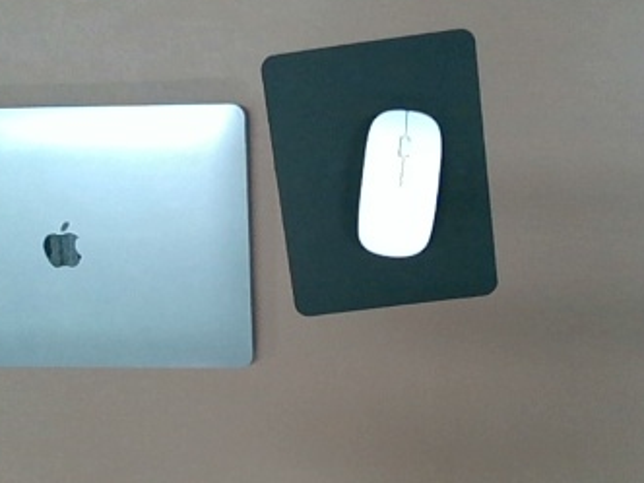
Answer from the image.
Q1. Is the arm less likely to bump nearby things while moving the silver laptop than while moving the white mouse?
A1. no

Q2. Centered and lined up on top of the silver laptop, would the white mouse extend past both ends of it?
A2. no

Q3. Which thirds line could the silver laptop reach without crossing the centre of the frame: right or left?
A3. left

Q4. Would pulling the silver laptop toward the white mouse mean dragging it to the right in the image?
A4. yes

